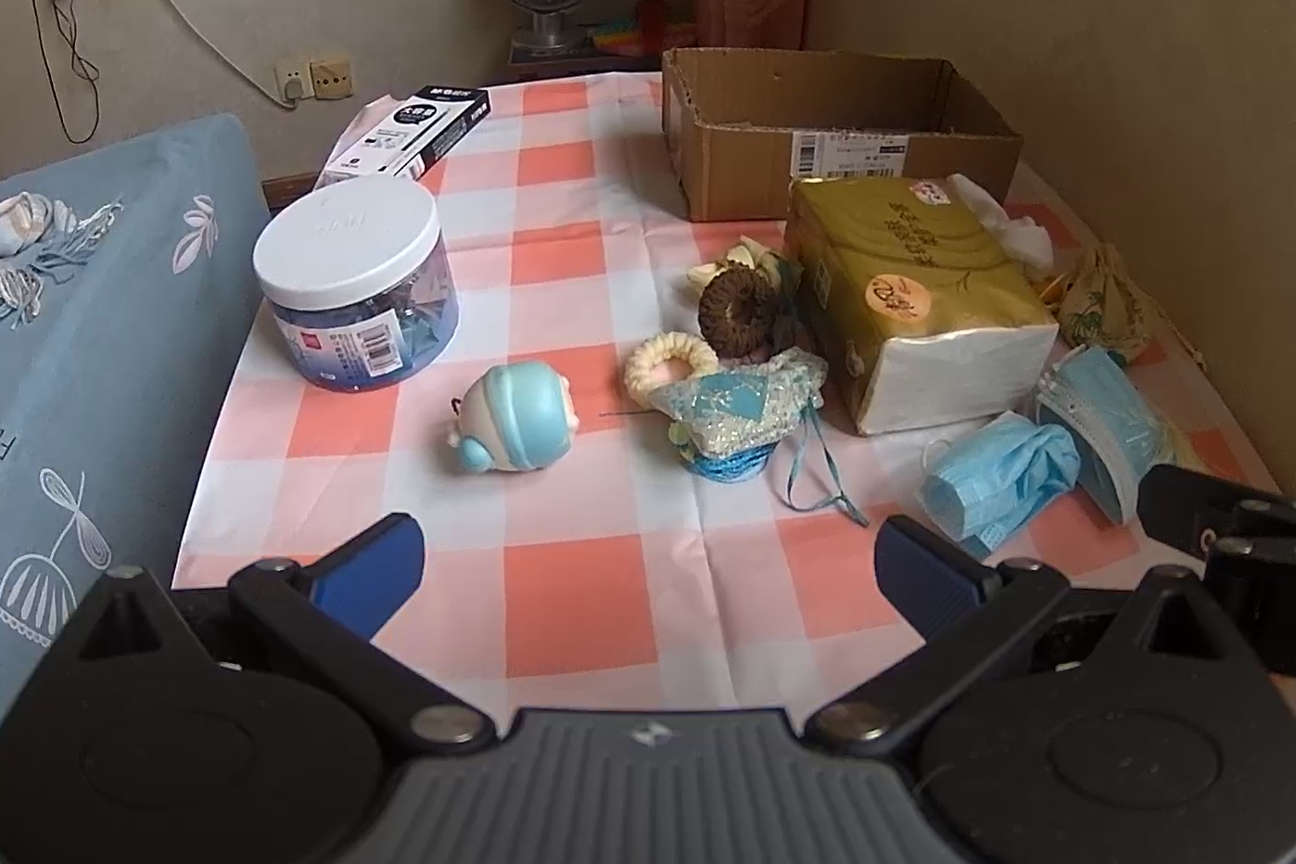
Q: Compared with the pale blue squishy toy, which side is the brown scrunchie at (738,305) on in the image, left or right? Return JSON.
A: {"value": "right"}
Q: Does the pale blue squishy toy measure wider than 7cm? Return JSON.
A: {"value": false}
